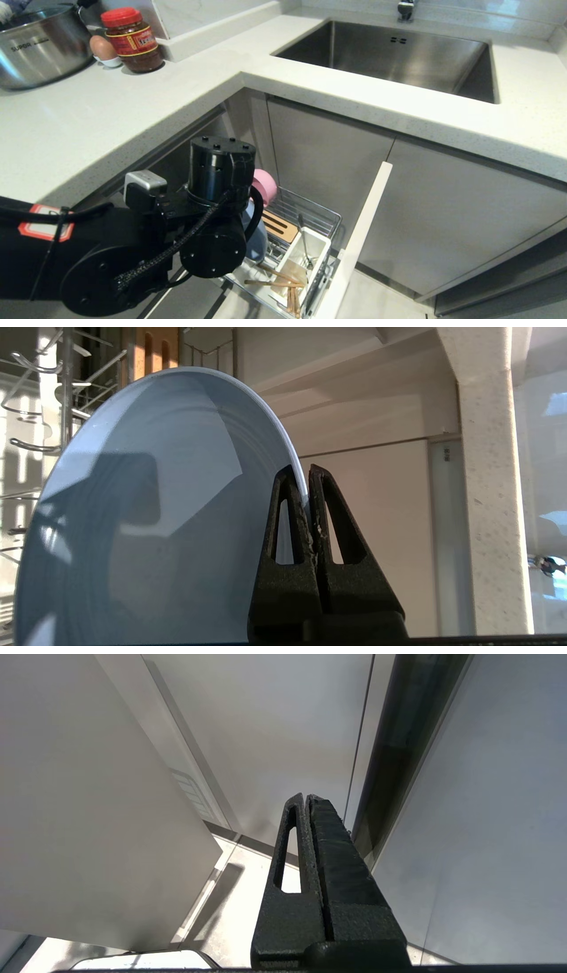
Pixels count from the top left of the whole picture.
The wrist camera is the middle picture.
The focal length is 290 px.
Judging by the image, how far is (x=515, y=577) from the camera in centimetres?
25.4

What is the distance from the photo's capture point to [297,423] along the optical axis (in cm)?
42.3

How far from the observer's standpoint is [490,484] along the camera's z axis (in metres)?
0.26

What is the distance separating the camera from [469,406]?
0.906 ft

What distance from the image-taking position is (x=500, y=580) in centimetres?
26.1

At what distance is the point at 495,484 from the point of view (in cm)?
26.2

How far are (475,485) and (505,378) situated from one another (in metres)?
0.10

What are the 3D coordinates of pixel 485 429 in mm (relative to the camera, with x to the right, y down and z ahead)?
(189, -58, 268)

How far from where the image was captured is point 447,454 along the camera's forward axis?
0.32 metres

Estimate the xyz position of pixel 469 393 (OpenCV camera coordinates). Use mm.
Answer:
(180, -95, 276)

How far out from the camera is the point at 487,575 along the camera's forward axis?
266 mm

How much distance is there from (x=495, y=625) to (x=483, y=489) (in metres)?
0.13

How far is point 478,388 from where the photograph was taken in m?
0.27

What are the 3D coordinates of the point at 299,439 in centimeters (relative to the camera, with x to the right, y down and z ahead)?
(2.4, -7.6, 42.5)
